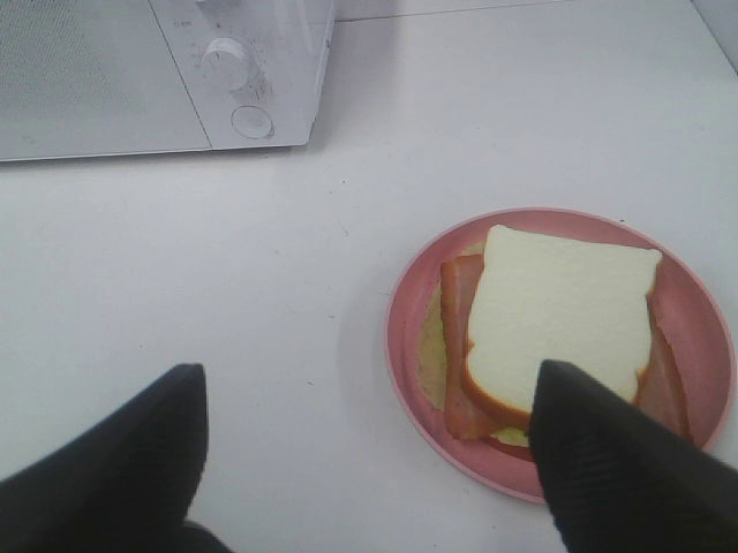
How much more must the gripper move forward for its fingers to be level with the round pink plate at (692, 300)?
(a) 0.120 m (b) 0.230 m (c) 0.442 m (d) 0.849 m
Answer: b
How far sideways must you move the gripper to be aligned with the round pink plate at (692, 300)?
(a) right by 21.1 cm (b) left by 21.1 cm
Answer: a
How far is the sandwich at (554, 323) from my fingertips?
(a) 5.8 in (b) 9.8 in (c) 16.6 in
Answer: b
